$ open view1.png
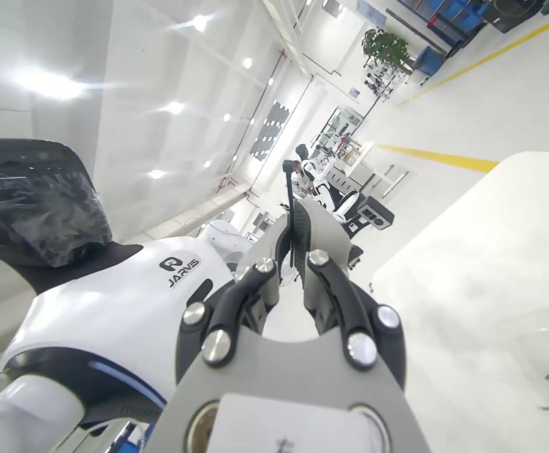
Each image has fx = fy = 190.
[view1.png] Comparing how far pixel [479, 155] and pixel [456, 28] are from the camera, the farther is pixel [456, 28].
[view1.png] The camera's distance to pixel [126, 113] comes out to 3.83 metres.
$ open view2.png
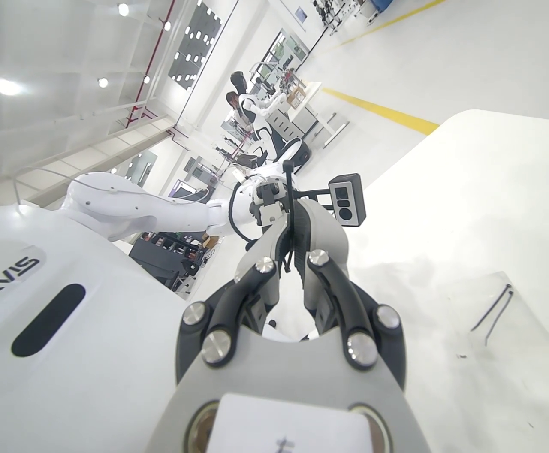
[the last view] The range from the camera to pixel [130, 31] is 4.34 metres.
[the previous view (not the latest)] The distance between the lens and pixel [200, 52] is 4.38 metres.
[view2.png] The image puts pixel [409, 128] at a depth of 1.64 metres.
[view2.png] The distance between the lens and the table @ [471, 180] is 0.42 metres.
